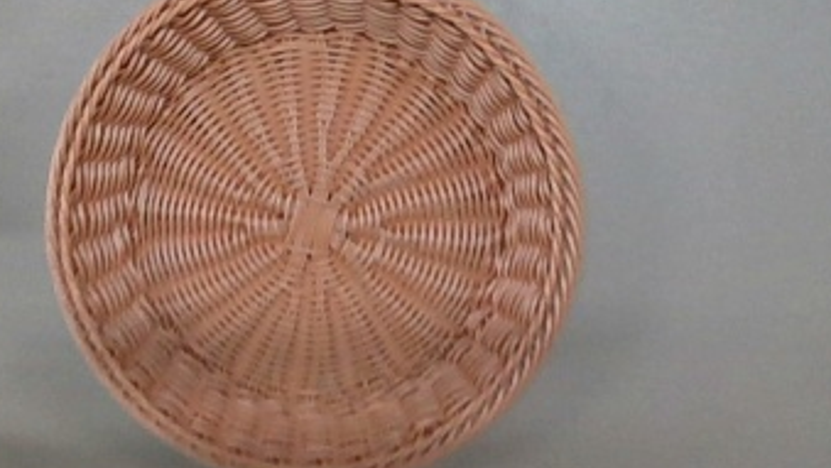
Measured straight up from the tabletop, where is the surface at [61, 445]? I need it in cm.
Its height is 0.0 centimetres.
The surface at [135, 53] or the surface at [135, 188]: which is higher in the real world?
It's the surface at [135, 53].
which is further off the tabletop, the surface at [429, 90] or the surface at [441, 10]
It's the surface at [441, 10].
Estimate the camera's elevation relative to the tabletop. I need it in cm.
It's 57.1 centimetres up.
